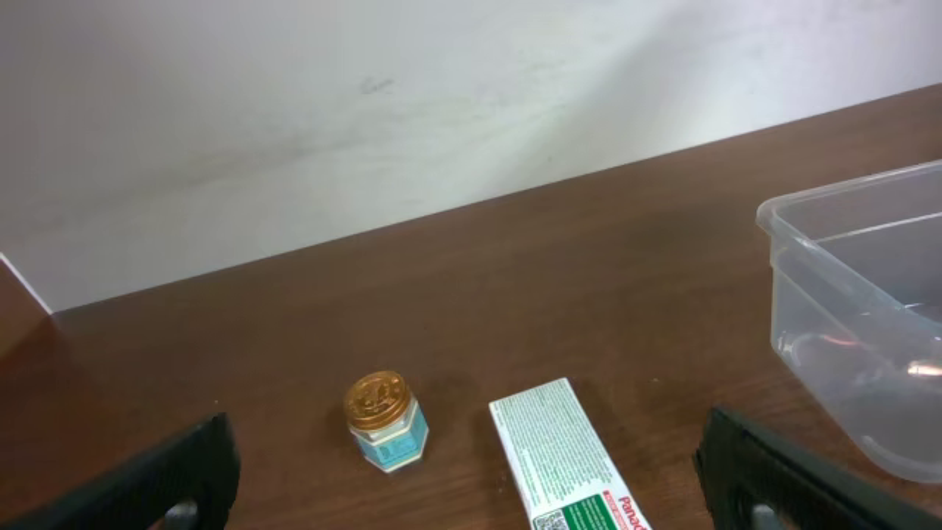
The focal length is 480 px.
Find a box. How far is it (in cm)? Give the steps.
Position in the image: (577, 498)
Endpoints: (517, 484), (606, 452)
Apparent span = √((606 − 517)² + (484 − 452)²) = 95 px
Real span ≈ 4.7 cm
Depth = focal length × real span / apparent span = 480 × 4.7 / 95 = 23.7 cm
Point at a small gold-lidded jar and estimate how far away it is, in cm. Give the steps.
Position in the image: (380, 405)
Endpoints: (364, 376), (407, 462)
Apparent span = √((407 − 364)² + (462 − 376)²) = 96 px
Real span ≈ 5.9 cm
Depth = focal length × real span / apparent span = 480 × 5.9 / 96 = 29.5 cm
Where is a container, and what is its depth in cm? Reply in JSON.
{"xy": [855, 228], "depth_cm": 27.8}
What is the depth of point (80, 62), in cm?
49.9
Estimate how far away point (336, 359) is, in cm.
41.3
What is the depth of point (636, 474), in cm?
25.8
